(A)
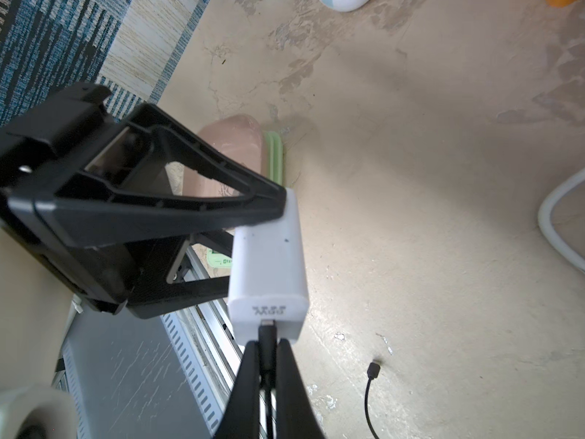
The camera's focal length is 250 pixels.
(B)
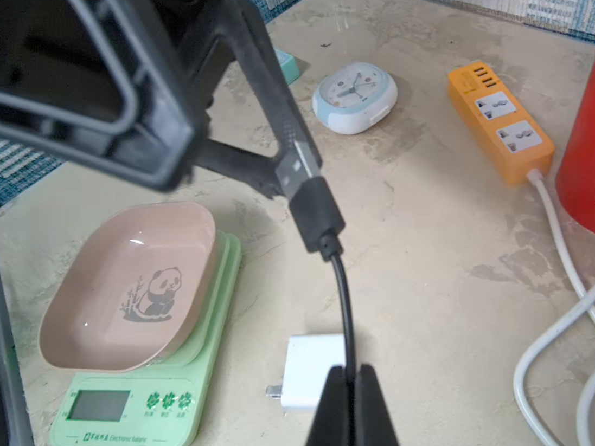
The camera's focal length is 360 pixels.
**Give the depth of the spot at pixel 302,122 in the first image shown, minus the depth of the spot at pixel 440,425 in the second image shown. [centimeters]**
8 centimeters

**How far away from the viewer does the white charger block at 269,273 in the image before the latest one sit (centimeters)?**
Around 9 centimeters

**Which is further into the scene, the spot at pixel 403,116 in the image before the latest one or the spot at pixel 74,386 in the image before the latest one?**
The spot at pixel 74,386 in the image before the latest one

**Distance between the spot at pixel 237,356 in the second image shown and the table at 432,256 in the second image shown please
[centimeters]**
Around 20 centimeters

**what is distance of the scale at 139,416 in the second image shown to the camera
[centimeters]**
Around 34 centimeters

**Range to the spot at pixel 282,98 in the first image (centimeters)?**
Around 38 centimeters

